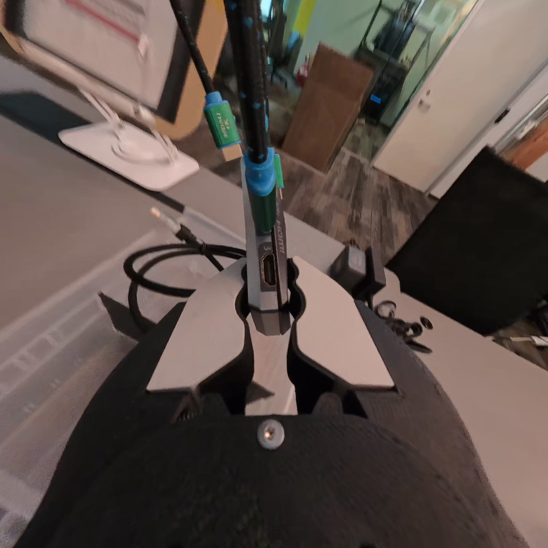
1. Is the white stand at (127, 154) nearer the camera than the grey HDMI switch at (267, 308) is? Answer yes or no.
no
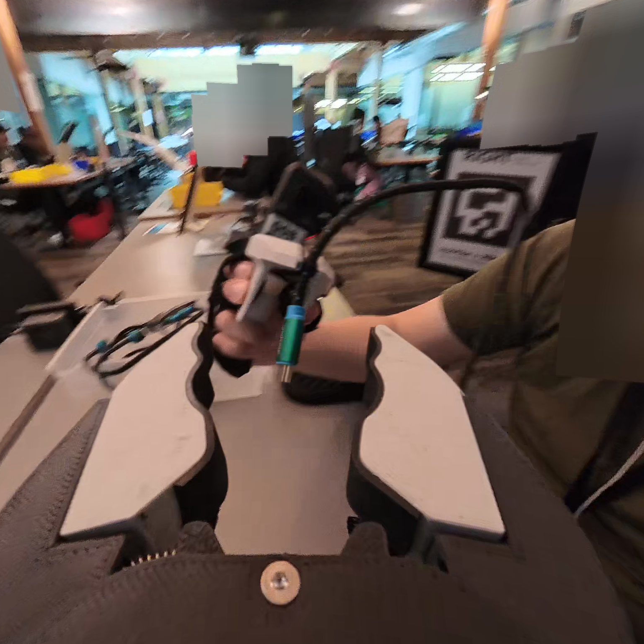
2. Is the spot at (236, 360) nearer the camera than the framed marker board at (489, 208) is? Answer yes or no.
yes
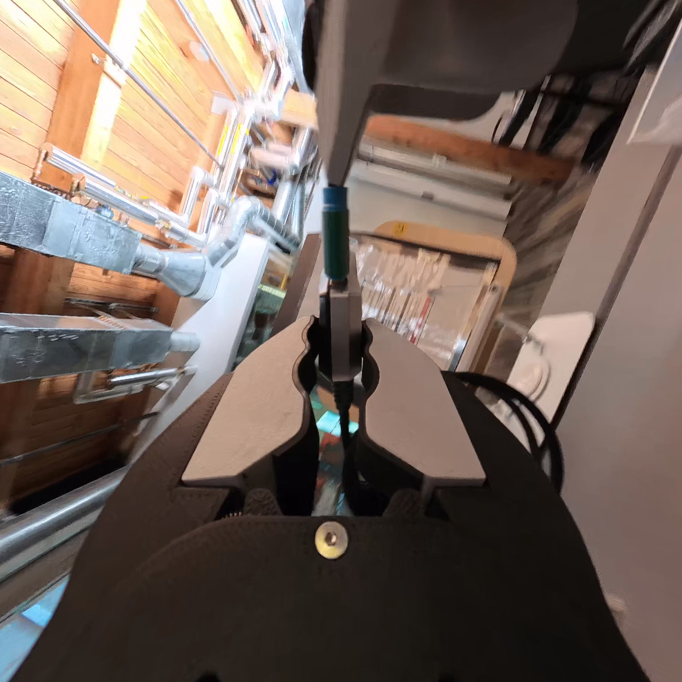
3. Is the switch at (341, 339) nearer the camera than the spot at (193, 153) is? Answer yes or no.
yes
